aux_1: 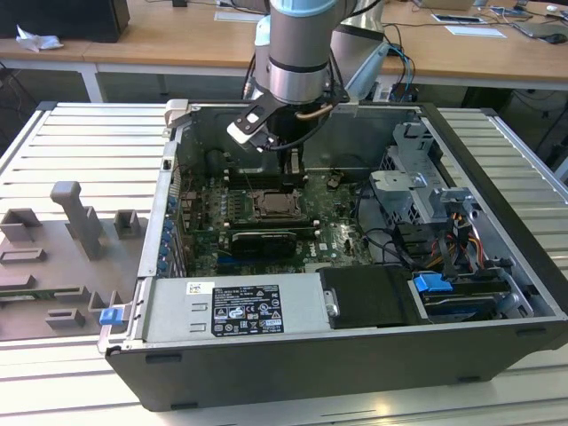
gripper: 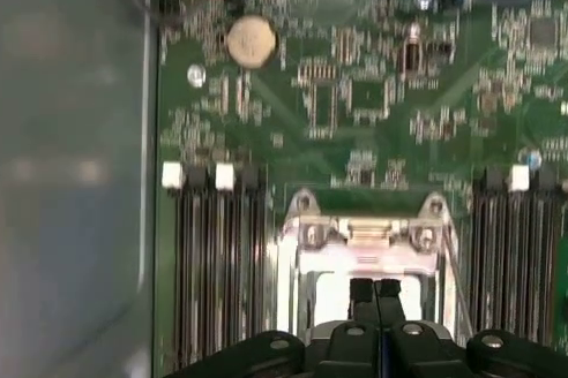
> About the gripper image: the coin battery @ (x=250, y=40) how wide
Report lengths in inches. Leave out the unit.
0.8
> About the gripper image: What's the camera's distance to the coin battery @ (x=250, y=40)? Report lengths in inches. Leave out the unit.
7.4
